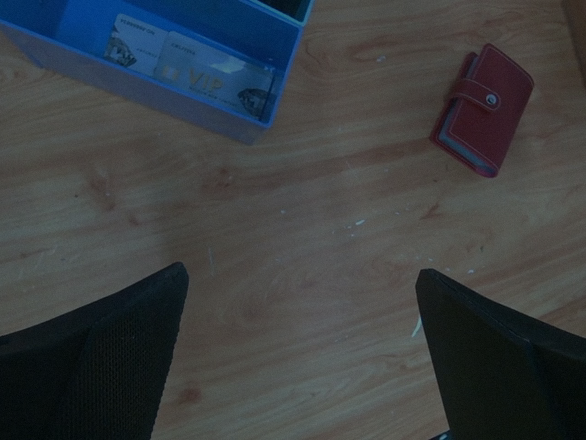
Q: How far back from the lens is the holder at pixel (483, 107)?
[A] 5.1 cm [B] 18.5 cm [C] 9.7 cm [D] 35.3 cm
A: [D] 35.3 cm
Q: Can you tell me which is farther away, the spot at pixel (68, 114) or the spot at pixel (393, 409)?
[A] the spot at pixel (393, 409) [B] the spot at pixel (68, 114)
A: [A] the spot at pixel (393, 409)
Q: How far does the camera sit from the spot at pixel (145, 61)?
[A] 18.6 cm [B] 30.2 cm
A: [B] 30.2 cm
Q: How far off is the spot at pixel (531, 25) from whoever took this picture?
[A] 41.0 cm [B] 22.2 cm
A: [A] 41.0 cm
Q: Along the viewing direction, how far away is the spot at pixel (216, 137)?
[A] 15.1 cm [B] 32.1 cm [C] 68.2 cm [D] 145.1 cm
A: [B] 32.1 cm
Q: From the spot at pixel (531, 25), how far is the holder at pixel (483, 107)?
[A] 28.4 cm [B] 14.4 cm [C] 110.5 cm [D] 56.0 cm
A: [B] 14.4 cm
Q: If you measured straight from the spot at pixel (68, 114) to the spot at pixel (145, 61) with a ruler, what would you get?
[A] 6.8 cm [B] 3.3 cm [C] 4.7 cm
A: [A] 6.8 cm
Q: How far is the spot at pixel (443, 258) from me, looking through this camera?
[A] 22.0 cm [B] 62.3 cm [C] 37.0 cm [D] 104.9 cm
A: [C] 37.0 cm
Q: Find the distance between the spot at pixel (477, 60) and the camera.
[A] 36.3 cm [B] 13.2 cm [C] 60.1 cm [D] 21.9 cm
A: [A] 36.3 cm
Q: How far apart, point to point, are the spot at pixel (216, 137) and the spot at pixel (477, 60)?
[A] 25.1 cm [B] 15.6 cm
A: [A] 25.1 cm
